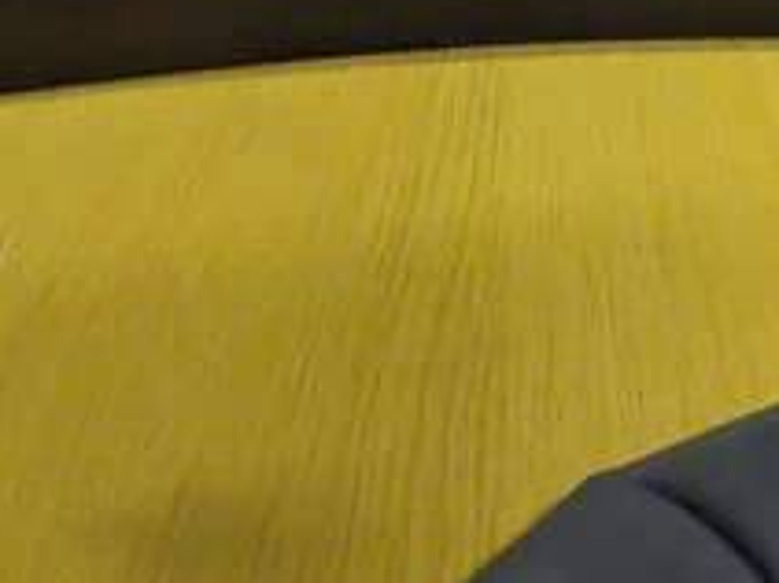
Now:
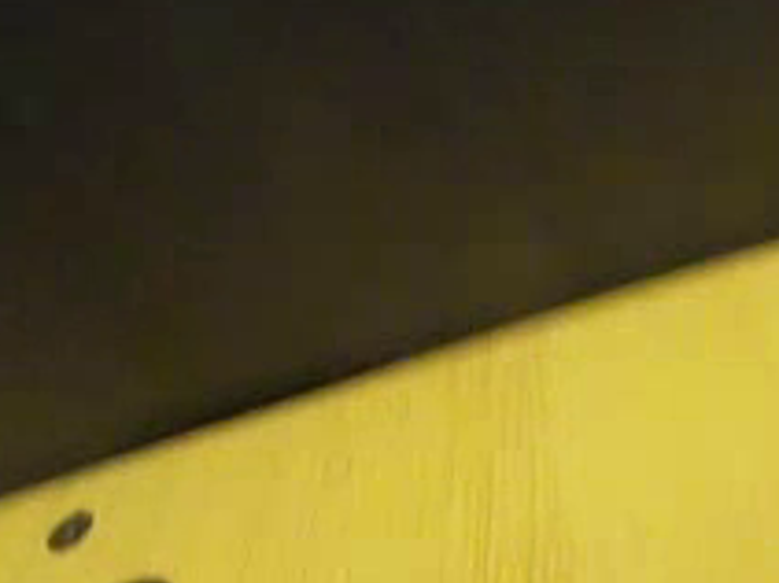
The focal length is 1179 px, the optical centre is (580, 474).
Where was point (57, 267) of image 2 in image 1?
out of view
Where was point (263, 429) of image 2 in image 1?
[158, 105]
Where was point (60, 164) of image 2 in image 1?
out of view
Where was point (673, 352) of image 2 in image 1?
[671, 114]
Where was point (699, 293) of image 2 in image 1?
[711, 67]
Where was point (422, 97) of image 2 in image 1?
out of view
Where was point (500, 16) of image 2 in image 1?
out of view
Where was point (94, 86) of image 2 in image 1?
out of view
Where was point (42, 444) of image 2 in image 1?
out of view
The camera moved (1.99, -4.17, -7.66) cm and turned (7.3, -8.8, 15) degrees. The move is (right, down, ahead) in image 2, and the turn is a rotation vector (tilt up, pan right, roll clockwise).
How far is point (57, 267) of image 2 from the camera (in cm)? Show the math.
Match in image 1: out of view, so can't triangulate
Depth by eye ≈ 42.8 cm
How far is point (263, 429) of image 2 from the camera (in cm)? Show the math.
Match in image 1: (158, 105)
Lens distortion: too large to triangulate
Depth by eye ≈ 49.9 cm
